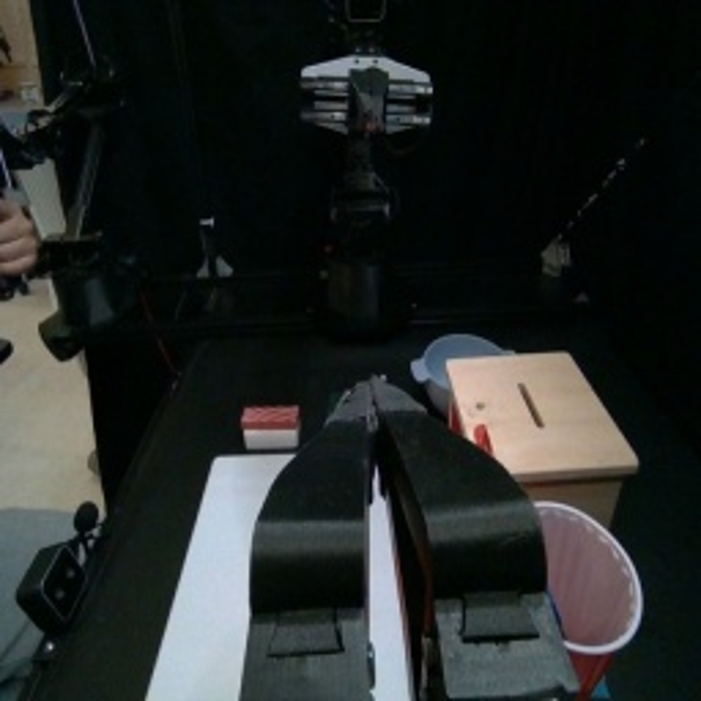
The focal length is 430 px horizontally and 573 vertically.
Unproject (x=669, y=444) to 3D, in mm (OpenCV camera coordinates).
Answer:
(426, 97, 572)

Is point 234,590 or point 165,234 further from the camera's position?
point 165,234

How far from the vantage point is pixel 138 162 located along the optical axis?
887mm

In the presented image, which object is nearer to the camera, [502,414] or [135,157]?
[502,414]

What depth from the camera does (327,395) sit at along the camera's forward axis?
65.7 centimetres

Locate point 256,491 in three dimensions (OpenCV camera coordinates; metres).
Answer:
(-0.116, 0.129, 0.517)

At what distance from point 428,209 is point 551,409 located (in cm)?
56.3

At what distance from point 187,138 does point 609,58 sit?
821mm

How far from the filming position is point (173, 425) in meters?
0.617

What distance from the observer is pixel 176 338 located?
0.784 metres

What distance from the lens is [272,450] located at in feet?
1.869

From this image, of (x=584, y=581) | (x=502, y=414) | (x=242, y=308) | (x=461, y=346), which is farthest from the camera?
(x=242, y=308)

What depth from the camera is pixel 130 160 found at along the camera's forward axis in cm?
87.7

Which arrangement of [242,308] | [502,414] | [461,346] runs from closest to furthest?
[502,414] < [461,346] < [242,308]

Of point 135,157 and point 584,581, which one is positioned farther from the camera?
point 135,157

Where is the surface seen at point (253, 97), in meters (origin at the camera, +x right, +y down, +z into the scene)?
(-0.201, -0.381, 0.865)

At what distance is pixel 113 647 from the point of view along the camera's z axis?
383 mm

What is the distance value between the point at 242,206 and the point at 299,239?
0.135 metres

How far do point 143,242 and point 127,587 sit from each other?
2.166 ft

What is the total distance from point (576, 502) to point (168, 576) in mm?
414

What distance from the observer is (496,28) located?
2.754 feet

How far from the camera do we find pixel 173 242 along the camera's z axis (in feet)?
3.150

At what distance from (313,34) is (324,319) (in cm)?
42.4
